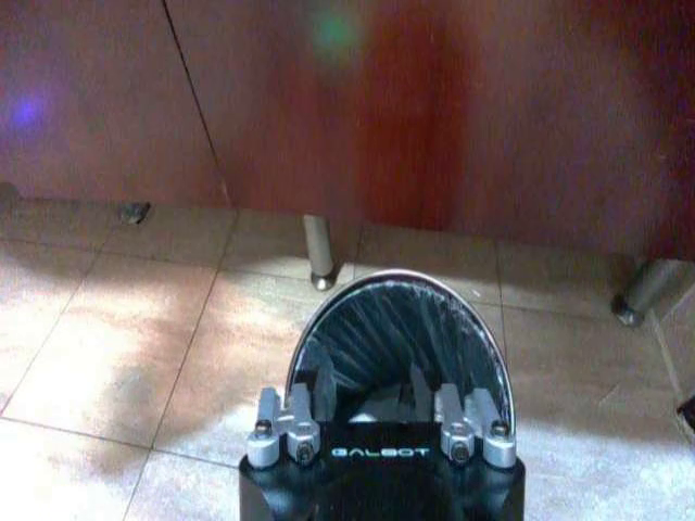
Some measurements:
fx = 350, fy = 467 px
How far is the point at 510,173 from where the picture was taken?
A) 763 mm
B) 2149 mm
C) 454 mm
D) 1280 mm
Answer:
C
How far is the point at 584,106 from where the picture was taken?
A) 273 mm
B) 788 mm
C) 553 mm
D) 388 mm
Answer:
D
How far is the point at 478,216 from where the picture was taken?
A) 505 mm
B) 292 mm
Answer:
A
